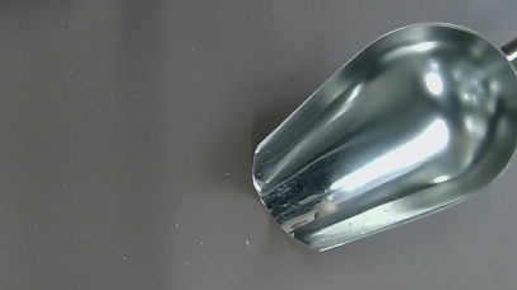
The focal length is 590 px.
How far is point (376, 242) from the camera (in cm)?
35.0
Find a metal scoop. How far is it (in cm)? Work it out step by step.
Position in the image: (394, 141)
Endpoints: (409, 25), (471, 194)
Apparent span = sqrt((471 - 409)**2 + (194 - 25)**2) = 180 px
Physical span ~ 9.7 cm
Distance from the camera = focal length * physical span / apparent span = 590 * 9.7 / 180 = 31.8 cm
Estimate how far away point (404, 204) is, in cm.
32.7
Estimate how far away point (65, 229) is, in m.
0.357
